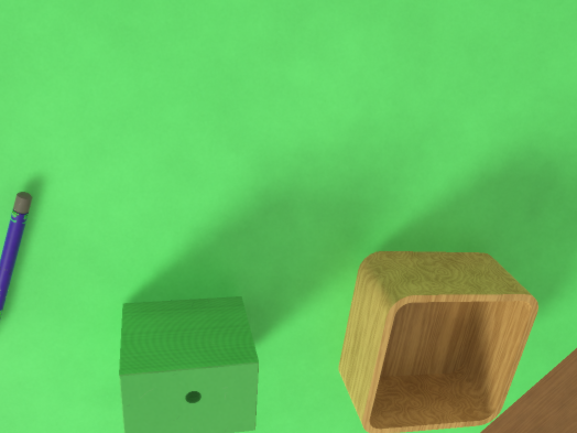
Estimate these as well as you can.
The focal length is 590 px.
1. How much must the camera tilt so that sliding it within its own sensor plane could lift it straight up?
63 degrees
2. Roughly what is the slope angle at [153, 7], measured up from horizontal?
0 degrees
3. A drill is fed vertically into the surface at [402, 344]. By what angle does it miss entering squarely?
0 degrees
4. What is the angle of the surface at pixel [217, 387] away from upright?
90 degrees
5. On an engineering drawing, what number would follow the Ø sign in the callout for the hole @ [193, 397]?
0.008 metres
